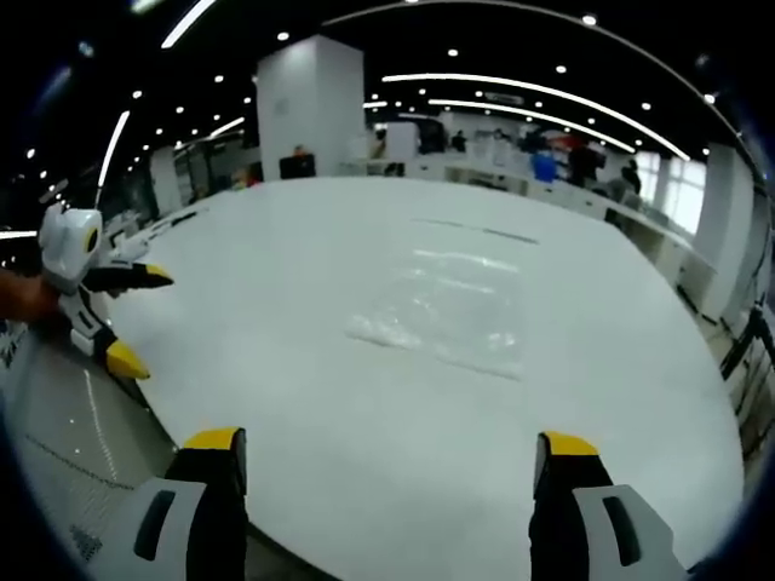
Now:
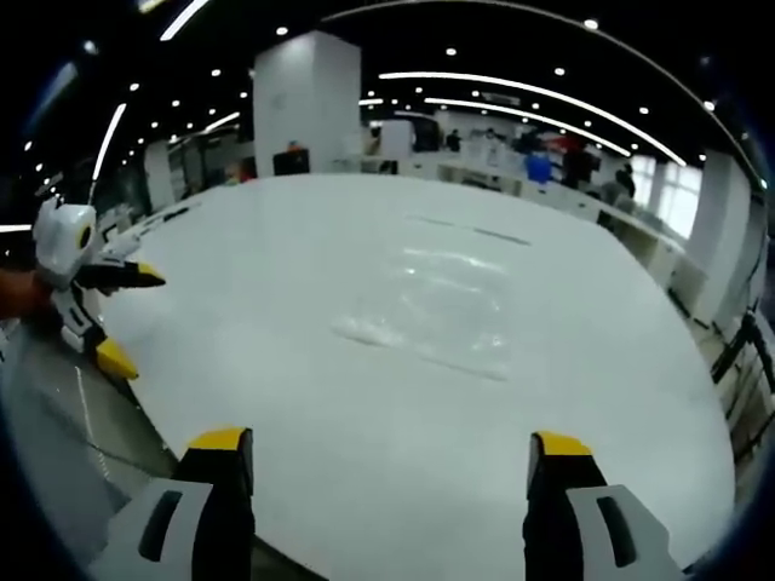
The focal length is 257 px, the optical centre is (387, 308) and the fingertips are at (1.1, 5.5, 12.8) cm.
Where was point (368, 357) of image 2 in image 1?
[379, 358]
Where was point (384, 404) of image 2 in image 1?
[396, 406]
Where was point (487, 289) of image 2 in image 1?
[497, 289]
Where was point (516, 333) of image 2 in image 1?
[526, 333]
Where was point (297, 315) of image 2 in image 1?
[307, 317]
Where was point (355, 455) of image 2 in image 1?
[364, 457]
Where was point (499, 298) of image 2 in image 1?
[510, 297]
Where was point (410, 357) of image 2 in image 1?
[422, 357]
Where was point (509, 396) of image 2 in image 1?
[519, 396]
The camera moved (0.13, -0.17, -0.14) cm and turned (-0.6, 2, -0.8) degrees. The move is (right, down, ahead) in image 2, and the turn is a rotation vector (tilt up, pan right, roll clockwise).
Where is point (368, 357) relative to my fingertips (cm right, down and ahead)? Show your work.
Match in image 1: (379, 358)
Lens distortion: small
With the camera's turn undone = (379, 358) rotated by (0.6, -2, 0.8) degrees = (369, 355)
Shift in y = 355 - 357 = -2 px, too small to triangulate
Depth by eye ≈ 22.7 cm
Right of the camera = (x - centre x) × depth / focal length = (368 - 387) × 22.7 / 257 = -1.7 cm
Down from the camera = (y - centre y) × depth / focal length = (357 - 308) × 22.7 / 257 = 4.3 cm
From the fingertips = (right, down, depth) - fingertips = (-1.7, 4.3, 22.7) - (1.1, 5.5, 12.8) = (-2.8, -1.2, 9.9) cm
Between the fingers? no
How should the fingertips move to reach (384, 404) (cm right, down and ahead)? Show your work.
Match in image 1: (396, 406)
Lens distortion: small
With the camera's turn undone = (396, 406) rotated by (0.6, -2, 0.8) degrees = (386, 403)
Shift in x = 386 - 384 = 2 px, too small to triangulate
Depth by eye ≈ 18.8 cm
Right of the camera ≈ -0.3 cm
Down from the camera ≈ 7.4 cm
From the fingertips = (right, down, depth) - fingertips = (-0.3, 7.4, 18.8) - (1.1, 5.5, 12.8) = (-1.4, 1.9, 6.0) cm
Between the fingers? no
